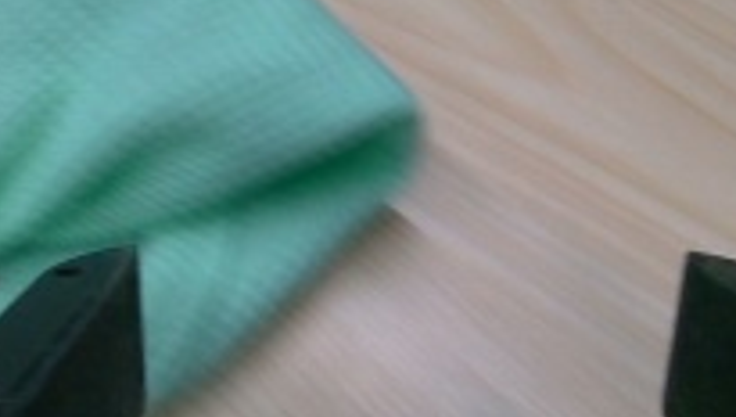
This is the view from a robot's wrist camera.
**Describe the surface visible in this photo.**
It is a light, wood-grained surface.

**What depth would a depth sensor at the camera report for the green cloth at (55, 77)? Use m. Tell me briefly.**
The camera sees the green cloth at (55, 77) at a depth of 0.125m.

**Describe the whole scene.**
A folded green cloth lies on a pale wood-grained surface, filling much of the left side of the view. The dark tips of the gripper's fingers show at the lower left and lower right edges. The image is rather blurry.

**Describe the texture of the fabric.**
The fabric has a fine, ribbed or woven texture of thin parallel lines.

